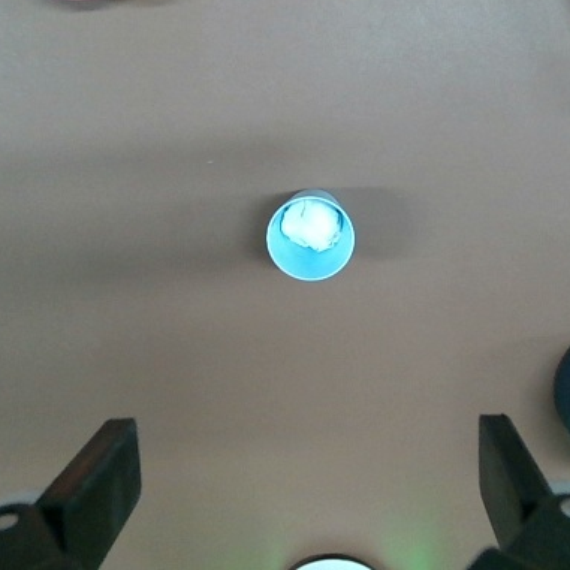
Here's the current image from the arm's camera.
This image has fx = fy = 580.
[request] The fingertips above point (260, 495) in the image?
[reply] yes
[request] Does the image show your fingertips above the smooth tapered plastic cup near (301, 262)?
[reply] no
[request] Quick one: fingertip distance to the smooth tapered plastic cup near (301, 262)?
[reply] 15.4in
